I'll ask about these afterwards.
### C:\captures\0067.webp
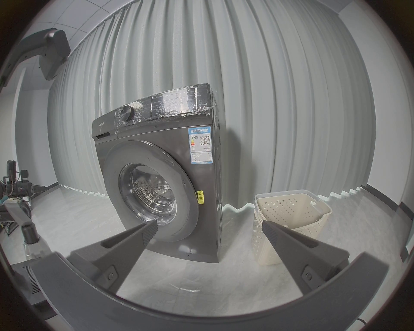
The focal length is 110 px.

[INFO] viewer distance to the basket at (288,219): 60.3cm
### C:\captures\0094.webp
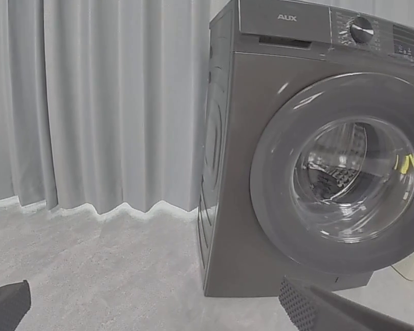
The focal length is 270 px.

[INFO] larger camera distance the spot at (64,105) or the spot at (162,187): the spot at (162,187)
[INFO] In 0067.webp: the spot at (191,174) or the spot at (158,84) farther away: the spot at (158,84)
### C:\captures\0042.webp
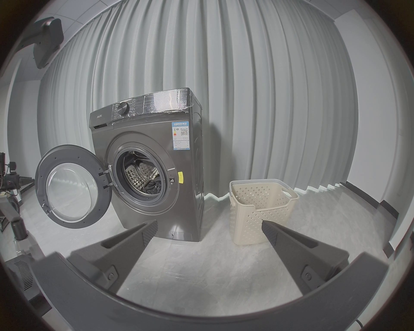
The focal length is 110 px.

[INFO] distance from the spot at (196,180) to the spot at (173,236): 42.0cm
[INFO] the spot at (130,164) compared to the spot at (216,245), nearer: the spot at (216,245)
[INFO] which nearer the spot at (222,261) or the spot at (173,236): the spot at (222,261)
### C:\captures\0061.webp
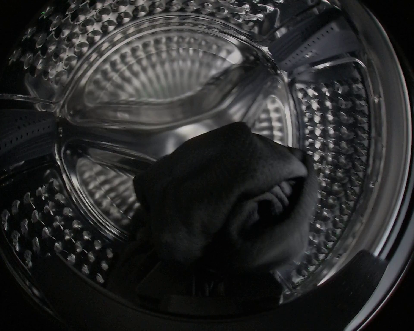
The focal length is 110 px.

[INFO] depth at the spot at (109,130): 12.1cm
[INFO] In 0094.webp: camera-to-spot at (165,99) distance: 107.1cm
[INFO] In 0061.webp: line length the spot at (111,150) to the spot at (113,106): 6.3cm
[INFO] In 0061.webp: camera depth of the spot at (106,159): 13.1cm
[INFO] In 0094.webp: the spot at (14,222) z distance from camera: 99.3cm
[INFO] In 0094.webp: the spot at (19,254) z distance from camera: 82.3cm
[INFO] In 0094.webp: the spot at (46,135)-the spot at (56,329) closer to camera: the spot at (56,329)
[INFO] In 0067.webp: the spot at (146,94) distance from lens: 79.2cm
